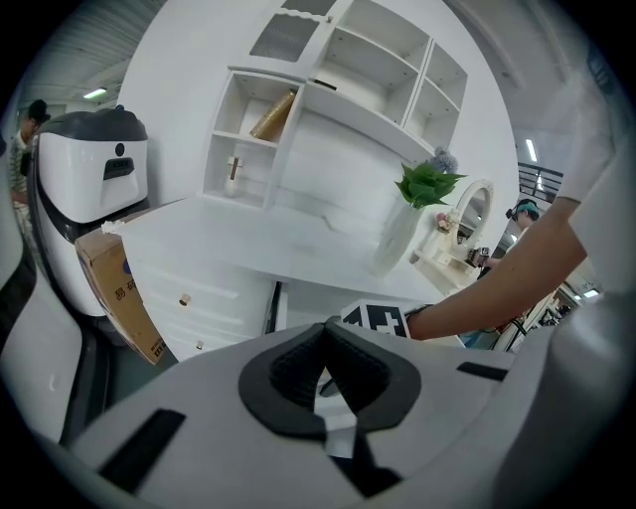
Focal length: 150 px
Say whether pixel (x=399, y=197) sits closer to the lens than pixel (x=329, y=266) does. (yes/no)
No.
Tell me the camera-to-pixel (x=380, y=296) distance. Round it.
35 cm.
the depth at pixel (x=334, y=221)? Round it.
78 cm.
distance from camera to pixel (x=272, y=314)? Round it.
30 cm.
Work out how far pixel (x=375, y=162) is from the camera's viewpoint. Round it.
73 cm.
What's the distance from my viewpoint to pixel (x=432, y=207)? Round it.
90 cm.
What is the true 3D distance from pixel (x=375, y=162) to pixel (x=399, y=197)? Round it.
26 cm.
